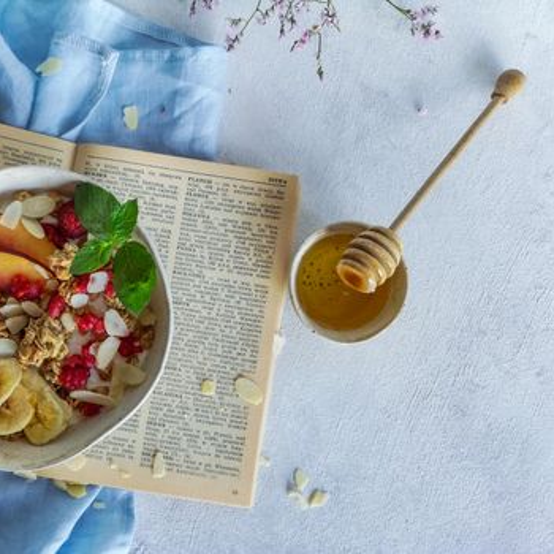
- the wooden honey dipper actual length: 14.9cm
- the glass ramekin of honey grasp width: 6.7cm
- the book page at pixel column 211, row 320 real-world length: 19.3cm
